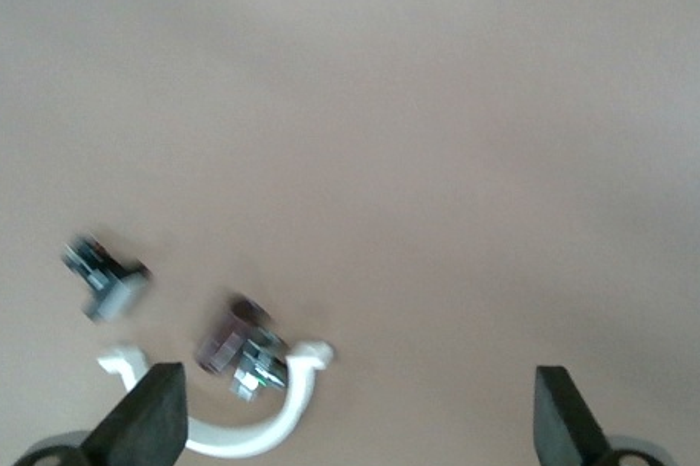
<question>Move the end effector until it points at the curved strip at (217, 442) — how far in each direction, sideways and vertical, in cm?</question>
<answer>14.6 centimetres left, 19.9 centimetres down</answer>
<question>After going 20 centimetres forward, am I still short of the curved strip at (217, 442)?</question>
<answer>Yes</answer>
